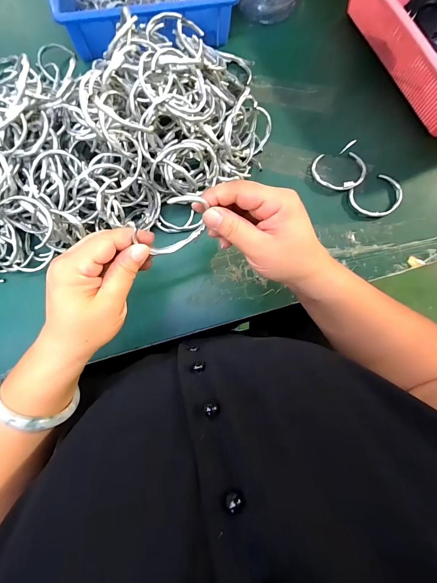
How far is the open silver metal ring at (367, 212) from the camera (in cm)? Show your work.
Opposite edges: (352, 209), (400, 184)
Actual size: about 7.0 cm
Size in the image = sqrt((400 - 352)^2 + (209 - 184)^2) = 54 px
Focal length: about 290 px
Depth = focal length * actual size / size in the image = 290 * 7.0 / 54 = 37.6 cm
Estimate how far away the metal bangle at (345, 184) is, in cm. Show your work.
Opposite edges: (310, 171), (366, 171)
Actual size: about 7.4 cm
Size in the image = 366 - 310 = 56 px
Depth = focal length * actual size / size in the image = 290 * 7.4 / 56 = 38.3 cm
